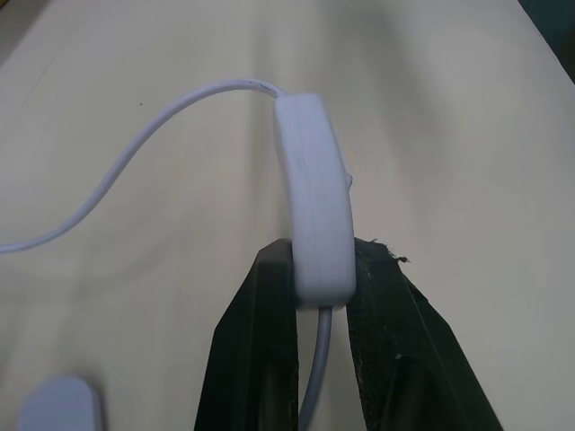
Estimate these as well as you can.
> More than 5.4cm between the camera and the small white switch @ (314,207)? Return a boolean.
True
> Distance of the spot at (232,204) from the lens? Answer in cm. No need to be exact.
18cm
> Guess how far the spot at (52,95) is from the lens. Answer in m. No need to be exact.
0.27m
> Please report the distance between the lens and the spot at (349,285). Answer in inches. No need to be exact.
3in
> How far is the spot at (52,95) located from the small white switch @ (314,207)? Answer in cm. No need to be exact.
28cm
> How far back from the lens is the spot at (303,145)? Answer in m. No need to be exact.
0.08m
